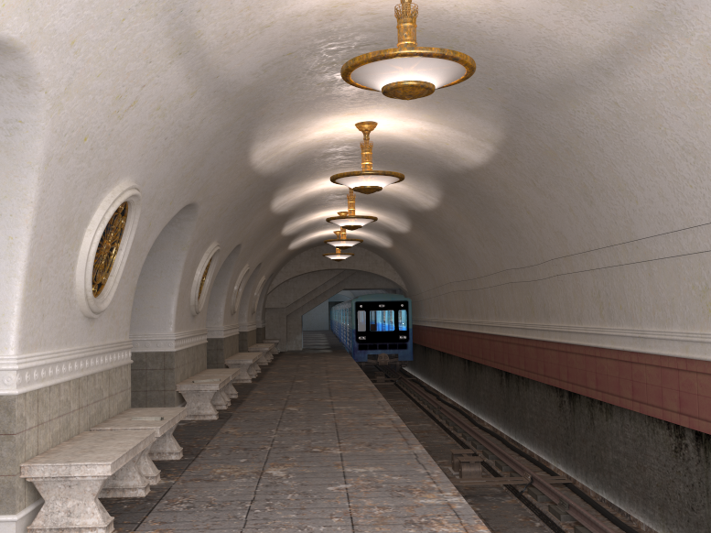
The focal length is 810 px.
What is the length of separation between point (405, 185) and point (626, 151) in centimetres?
780

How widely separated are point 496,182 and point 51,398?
753cm

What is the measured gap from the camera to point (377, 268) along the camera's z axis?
1187 inches

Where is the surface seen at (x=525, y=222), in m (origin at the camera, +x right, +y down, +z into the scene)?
(2.51, -0.66, 12.06)

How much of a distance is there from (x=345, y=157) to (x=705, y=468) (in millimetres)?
7470

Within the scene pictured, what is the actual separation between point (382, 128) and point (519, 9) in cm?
482

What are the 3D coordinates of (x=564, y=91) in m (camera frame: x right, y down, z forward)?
(1.97, -1.65, 7.69)

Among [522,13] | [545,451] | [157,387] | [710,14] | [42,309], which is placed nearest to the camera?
[710,14]

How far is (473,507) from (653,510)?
2.51 metres

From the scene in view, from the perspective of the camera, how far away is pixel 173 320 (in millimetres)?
11354

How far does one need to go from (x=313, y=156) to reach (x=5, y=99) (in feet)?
26.5

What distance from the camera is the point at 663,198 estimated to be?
25.2 feet

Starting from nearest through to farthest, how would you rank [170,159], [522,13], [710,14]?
[710,14] < [522,13] < [170,159]

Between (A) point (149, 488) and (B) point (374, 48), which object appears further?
(B) point (374, 48)

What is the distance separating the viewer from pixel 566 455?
12.2 meters

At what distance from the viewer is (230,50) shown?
6.54 metres

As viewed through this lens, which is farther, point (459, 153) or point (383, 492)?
point (459, 153)

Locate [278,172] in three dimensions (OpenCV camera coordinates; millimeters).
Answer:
(-1200, -1463, 12625)

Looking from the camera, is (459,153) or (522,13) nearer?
(522,13)

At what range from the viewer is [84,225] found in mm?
6369

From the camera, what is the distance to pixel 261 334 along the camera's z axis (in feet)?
96.0

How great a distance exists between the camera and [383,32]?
7.38 metres

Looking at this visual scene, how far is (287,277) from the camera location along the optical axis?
2997 centimetres
